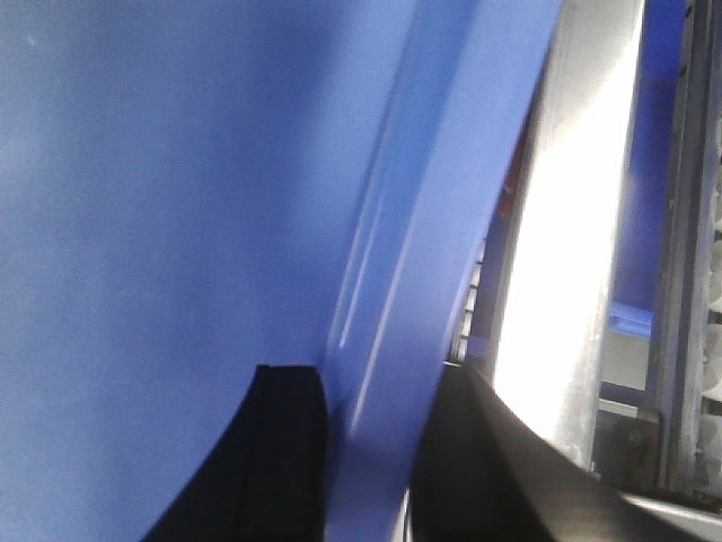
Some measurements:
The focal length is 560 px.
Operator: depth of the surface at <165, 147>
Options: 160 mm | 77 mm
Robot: 160 mm
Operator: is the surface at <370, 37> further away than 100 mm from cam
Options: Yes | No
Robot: Yes
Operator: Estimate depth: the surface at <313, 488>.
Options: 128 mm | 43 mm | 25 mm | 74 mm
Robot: 74 mm
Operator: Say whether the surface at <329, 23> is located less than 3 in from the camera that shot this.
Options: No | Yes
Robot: No
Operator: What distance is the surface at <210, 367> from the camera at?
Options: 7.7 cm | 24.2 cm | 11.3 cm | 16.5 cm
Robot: 16.5 cm
